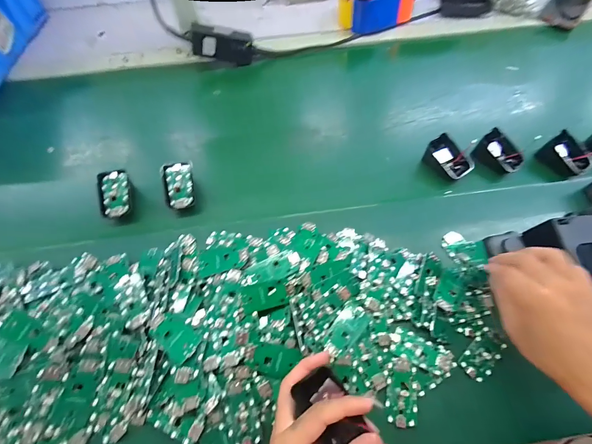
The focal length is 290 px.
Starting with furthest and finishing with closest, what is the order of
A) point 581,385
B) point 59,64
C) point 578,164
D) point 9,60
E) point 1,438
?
point 59,64 → point 9,60 → point 578,164 → point 1,438 → point 581,385

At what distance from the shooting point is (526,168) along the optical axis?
1.512ft

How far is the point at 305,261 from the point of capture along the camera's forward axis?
354mm

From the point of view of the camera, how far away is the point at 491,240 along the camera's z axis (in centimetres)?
38.2

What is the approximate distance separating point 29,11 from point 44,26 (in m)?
0.043

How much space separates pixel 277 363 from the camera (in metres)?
0.314

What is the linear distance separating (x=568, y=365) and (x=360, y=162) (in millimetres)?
597

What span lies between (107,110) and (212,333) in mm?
490

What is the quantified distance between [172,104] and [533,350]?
69.0cm

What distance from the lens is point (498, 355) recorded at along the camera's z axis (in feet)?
1.090

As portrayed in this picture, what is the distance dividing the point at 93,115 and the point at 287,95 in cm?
42.9

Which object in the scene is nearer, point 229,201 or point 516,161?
point 516,161

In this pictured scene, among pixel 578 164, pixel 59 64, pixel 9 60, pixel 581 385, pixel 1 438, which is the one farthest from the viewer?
pixel 59 64

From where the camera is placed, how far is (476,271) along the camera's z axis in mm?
369

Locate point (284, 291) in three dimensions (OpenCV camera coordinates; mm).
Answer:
(-13, 81, 340)

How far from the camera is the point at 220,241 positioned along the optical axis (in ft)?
1.300

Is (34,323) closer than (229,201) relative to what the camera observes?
Yes

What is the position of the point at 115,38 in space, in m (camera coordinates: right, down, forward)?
(-0.432, -0.440, 0.696)

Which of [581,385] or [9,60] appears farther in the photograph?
[9,60]

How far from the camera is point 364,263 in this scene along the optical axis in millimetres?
370

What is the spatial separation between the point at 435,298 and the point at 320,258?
14.6 centimetres

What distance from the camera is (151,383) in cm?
30.8

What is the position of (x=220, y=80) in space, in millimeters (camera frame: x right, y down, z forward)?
(-168, -315, 648)
